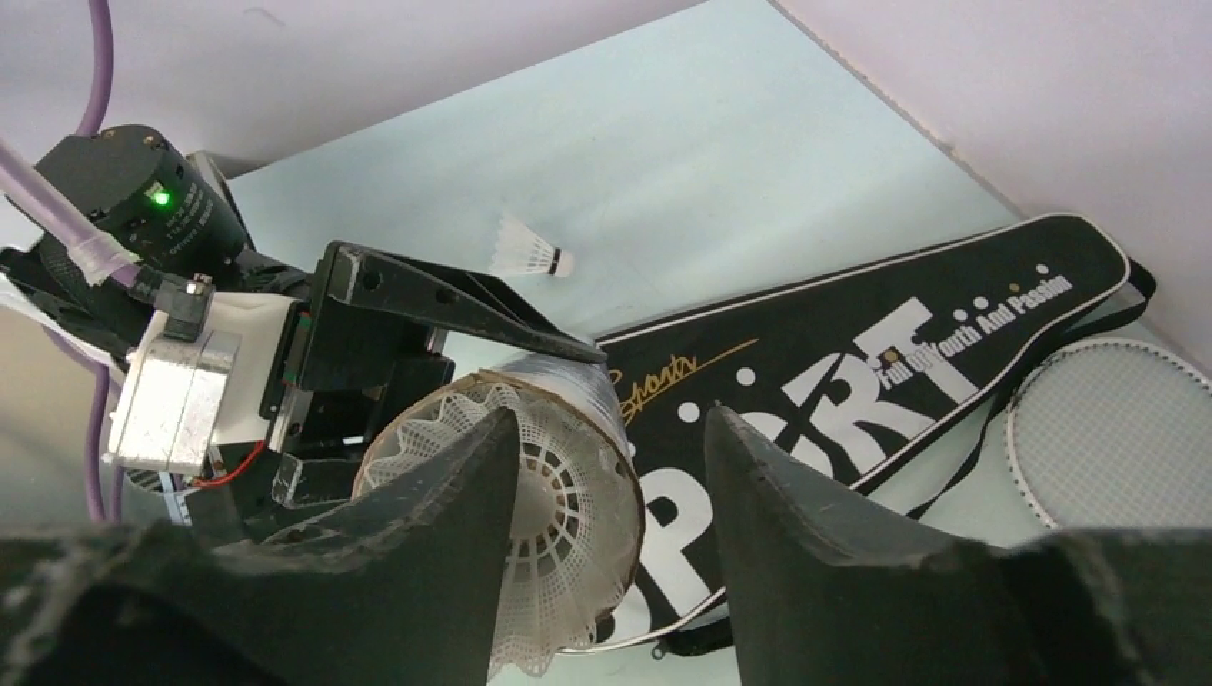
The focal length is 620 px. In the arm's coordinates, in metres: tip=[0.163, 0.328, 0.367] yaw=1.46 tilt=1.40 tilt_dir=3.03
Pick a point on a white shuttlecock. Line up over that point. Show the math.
White shuttlecock: at (528, 256)
Where the gripper would land: (608, 420)
Gap right in the picture ≈ -0.069 m
Gap up in the picture ≈ 0.292 m
Picture right, in the arm's axes = (cos(yaw), sin(yaw)) = (cos(1.46), sin(1.46)) = (0.111, 0.994)
Picture up, in the arm's axes = (-sin(yaw), cos(yaw)) = (-0.994, 0.111)
Move = gap right × picture right + gap up × picture up = -0.069 × (0.111, 0.994) + 0.292 × (-0.994, 0.111) = (-0.298, -0.036) m
Target = tip + move = (0.163, 0.328) + (-0.298, -0.036) = (-0.135, 0.292) m
Distance to move = √((-0.298)² + (-0.036)²) = 0.300 m
Lined up before moving (within 0.02 m)? 0.300 ≥ 0.02, so no
